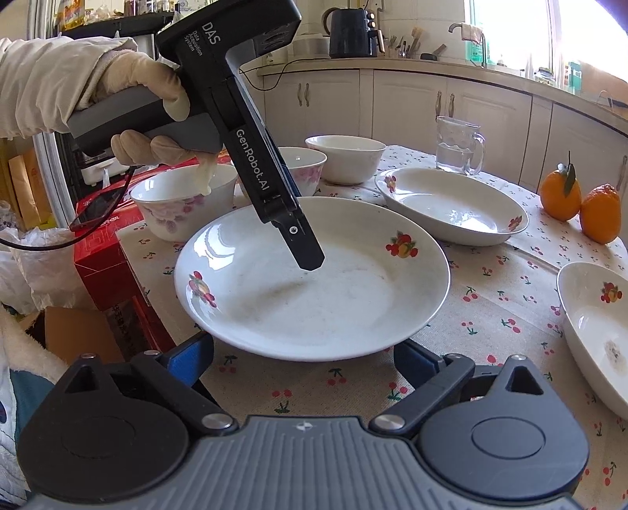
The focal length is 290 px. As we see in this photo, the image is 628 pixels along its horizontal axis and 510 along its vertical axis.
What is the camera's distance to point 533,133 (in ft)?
2.53

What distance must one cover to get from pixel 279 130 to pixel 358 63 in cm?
79.8

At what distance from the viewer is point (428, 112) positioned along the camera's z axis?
3.536ft

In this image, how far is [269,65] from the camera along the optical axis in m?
1.50

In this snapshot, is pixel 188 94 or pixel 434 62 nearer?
pixel 188 94

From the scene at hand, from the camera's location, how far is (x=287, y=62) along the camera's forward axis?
156.4cm

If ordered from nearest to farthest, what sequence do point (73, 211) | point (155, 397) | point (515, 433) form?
point (515, 433)
point (155, 397)
point (73, 211)

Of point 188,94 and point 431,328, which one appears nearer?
point 188,94

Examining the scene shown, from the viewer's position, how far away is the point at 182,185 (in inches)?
11.99

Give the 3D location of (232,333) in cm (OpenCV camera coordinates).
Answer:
(-3.8, 3.4, 15.3)

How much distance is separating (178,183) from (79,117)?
0.16 meters

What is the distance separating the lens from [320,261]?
19.0cm

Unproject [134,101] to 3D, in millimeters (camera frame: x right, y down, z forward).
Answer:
(-113, -113, 149)

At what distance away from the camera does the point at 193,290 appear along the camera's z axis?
16.3 cm

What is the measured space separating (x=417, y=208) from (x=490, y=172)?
990mm

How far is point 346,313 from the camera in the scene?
0.19 meters

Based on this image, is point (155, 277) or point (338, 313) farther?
point (155, 277)

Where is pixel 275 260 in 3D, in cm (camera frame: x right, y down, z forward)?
(-2.2, -0.7, 22.9)

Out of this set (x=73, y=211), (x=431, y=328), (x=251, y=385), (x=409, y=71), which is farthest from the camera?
(x=409, y=71)

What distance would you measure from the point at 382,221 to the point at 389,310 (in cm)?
9.1

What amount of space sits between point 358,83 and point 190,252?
1447 mm

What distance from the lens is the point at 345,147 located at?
1.391 ft

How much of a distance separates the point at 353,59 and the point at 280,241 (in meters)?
1.40
